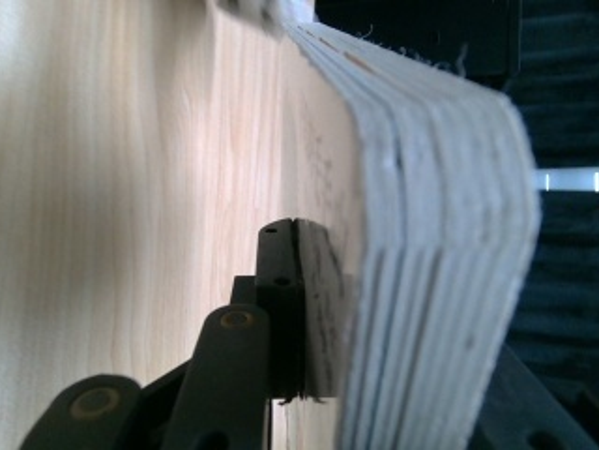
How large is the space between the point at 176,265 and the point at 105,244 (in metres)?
0.067

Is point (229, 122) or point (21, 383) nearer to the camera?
point (21, 383)

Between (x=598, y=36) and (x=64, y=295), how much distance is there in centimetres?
278.0

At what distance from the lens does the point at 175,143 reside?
24.6 cm

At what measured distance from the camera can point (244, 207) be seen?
356mm

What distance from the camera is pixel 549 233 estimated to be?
222.7 centimetres

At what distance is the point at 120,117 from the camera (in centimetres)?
19.8

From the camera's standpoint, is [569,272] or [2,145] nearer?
[2,145]

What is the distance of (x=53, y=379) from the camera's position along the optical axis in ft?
0.538

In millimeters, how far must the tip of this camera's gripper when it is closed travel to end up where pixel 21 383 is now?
128

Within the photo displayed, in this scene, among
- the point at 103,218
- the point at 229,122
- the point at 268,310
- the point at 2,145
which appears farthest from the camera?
the point at 229,122

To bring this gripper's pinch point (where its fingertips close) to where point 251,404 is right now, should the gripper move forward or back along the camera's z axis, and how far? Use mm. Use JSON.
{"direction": "back", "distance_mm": 59}

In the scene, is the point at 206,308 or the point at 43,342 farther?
the point at 206,308

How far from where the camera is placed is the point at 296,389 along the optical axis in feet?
0.271

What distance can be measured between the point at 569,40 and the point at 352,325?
2733mm

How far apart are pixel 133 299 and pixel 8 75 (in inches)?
4.67

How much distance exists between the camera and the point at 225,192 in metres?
0.319

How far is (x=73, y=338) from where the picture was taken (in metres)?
0.173

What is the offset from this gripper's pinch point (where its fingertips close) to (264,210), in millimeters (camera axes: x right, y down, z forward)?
(-39, -21, 294)

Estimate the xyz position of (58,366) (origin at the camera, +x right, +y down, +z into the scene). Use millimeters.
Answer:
(-101, 60, 167)

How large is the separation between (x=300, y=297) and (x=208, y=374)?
0.093 feet

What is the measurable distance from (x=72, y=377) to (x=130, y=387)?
14.3 cm

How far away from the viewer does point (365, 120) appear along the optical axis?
4.2 centimetres

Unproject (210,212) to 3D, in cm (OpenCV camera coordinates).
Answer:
(-6.5, -0.9, 29.4)

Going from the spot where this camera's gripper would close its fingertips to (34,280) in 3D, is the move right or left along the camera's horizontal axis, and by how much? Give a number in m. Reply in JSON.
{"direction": "left", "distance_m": 0.108}

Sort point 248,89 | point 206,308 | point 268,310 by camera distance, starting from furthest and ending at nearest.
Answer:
point 248,89 > point 206,308 > point 268,310

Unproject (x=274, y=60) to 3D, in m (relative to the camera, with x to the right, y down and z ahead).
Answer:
(-0.026, -0.170, 0.420)
